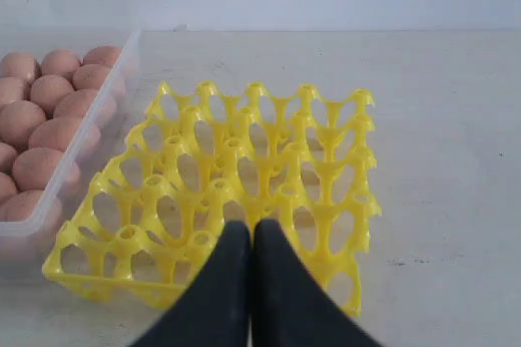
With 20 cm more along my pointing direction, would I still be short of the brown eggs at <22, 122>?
Yes.
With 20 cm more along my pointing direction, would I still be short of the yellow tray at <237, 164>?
Yes.
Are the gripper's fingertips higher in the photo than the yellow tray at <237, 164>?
No.
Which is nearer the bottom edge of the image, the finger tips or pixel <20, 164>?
The finger tips.
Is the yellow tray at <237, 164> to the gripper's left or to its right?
Left.
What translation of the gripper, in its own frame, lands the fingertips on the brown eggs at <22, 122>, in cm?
Left 19.9 cm, down 7.8 cm, forward 30.6 cm.
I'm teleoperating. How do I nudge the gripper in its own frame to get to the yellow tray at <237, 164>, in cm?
Left 1.2 cm, down 11.5 cm, forward 29.7 cm.
